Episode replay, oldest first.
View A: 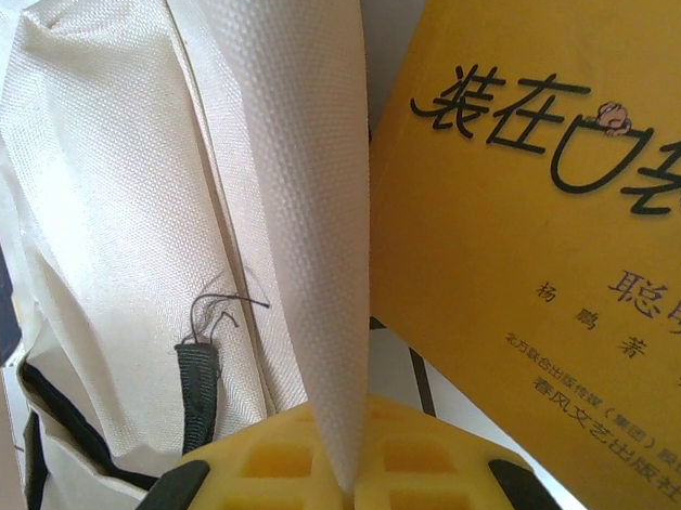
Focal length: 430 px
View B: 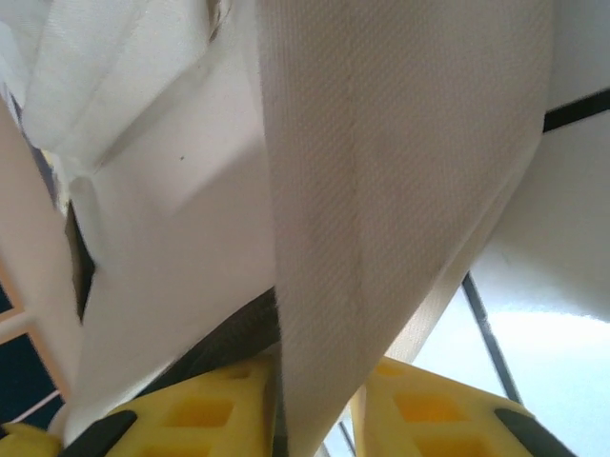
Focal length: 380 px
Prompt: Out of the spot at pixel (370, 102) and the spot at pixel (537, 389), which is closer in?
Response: spot at pixel (370, 102)

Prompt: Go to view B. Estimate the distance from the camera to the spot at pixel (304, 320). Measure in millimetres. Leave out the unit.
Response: 63

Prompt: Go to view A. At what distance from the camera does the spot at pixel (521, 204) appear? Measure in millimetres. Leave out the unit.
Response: 85

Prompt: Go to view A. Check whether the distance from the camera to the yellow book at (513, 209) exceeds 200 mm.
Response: Nope

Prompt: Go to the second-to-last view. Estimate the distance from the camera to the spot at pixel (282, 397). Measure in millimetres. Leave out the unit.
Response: 120

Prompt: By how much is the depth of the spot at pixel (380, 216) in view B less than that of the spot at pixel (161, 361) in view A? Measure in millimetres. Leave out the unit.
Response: 74

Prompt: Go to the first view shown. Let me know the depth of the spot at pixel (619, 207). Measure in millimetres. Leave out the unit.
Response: 74

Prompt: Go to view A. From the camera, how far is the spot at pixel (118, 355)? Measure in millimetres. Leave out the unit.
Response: 154

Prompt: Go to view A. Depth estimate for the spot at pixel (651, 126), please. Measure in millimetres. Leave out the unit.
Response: 71

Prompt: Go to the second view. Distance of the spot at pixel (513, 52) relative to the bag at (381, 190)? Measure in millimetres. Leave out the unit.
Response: 37

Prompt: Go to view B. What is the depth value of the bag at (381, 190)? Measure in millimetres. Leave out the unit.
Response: 64

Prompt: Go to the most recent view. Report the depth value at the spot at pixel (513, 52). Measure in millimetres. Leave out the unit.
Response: 69

